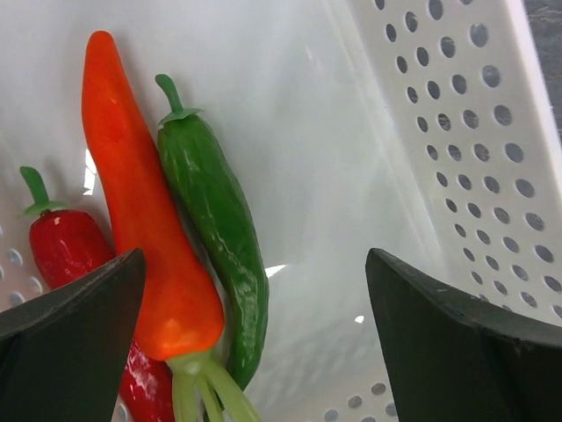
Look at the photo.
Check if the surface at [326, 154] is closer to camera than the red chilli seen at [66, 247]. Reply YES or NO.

NO

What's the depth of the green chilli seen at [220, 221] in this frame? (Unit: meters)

around 0.16 m

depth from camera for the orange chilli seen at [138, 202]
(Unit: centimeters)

around 15 cm

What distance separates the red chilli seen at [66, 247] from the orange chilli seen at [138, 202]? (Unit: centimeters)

around 4 cm

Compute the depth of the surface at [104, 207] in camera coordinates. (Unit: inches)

around 7 in

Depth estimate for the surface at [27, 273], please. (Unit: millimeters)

around 157 mm

